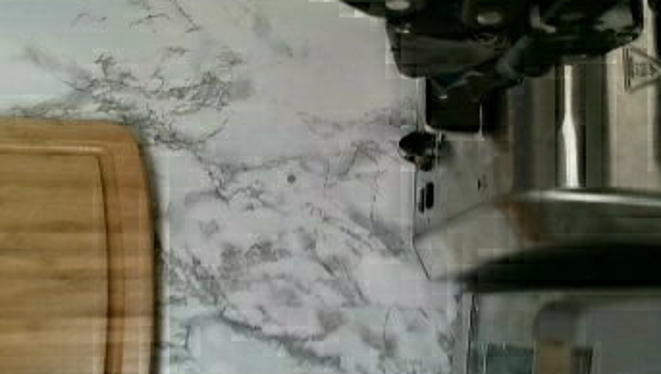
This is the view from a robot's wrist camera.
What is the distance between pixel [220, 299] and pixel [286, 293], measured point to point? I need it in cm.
around 4.2 centimeters
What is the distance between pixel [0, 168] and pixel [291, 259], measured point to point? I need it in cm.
around 18.8 centimeters
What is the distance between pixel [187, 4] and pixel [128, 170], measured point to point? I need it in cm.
around 13.4 centimeters
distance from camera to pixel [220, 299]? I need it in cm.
around 39.0 centimeters
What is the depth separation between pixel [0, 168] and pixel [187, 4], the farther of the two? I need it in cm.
around 6.0 centimeters
